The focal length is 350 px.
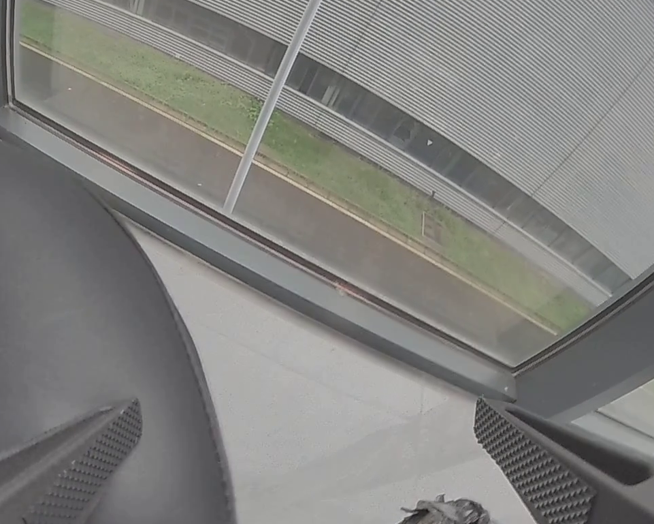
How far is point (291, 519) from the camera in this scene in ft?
1.51

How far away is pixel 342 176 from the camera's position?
0.57m

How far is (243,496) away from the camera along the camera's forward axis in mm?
452

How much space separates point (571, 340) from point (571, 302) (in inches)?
4.06

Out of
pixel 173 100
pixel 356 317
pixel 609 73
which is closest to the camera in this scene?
pixel 609 73

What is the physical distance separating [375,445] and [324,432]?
102 mm

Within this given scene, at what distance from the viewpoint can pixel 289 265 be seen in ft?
2.27

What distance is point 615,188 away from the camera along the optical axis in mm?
481

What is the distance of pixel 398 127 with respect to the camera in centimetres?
49.7

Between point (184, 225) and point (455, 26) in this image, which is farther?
point (184, 225)

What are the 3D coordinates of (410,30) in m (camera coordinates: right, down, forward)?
(0.114, -0.302, 0.403)

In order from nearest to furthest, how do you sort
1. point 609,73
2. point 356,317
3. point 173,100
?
1. point 609,73
2. point 173,100
3. point 356,317

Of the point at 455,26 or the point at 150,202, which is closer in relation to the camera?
the point at 455,26

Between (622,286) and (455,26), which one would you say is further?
(622,286)

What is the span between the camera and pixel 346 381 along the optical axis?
646 mm

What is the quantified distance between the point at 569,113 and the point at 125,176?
77.5cm

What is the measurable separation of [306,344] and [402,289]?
0.724 feet

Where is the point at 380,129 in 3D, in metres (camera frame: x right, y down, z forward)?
(0.081, -0.196, 0.504)

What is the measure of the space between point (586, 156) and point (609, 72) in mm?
131

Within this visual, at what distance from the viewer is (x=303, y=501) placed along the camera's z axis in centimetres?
48.4

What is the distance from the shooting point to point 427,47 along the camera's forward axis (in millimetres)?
413

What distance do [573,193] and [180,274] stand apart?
0.69 m

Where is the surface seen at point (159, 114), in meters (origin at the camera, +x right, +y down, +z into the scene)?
(-0.289, -0.253, 0.540)
